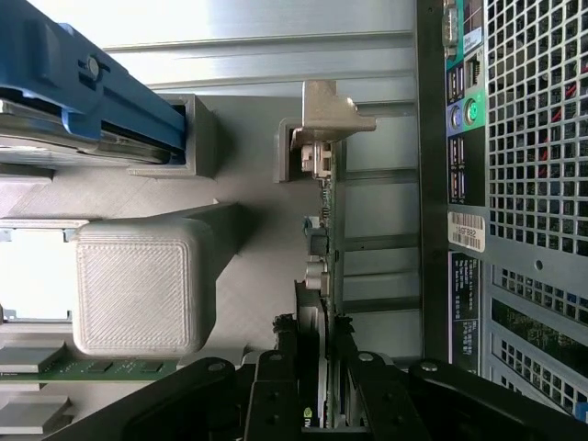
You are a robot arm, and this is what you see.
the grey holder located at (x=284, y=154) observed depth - 17.2cm.
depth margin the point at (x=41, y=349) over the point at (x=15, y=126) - 13.1cm.
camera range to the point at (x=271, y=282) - 21.8cm.
